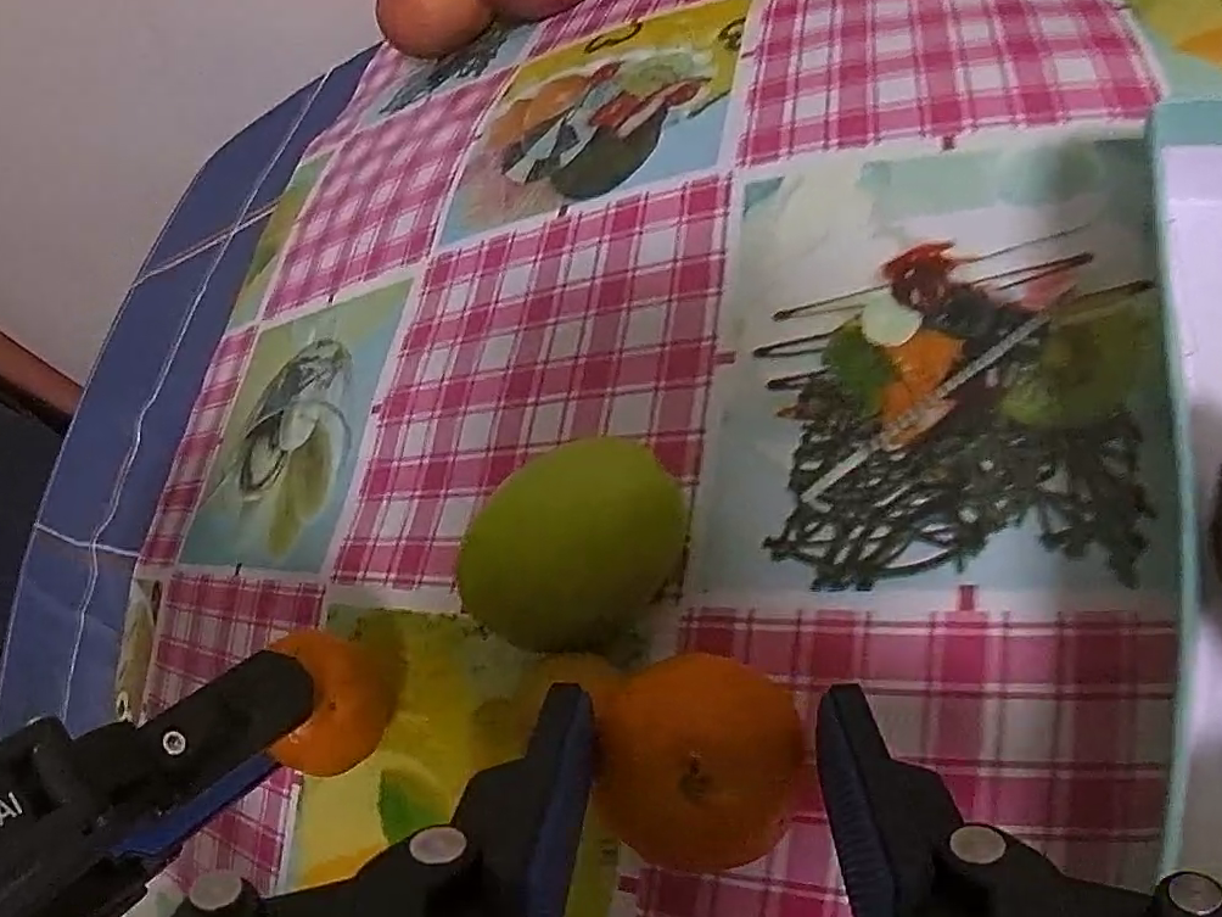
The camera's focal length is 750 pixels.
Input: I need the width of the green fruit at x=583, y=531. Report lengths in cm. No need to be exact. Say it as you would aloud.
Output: five centimetres
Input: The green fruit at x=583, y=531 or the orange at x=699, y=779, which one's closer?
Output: the orange
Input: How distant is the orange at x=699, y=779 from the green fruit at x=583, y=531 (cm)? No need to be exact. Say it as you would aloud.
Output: five centimetres
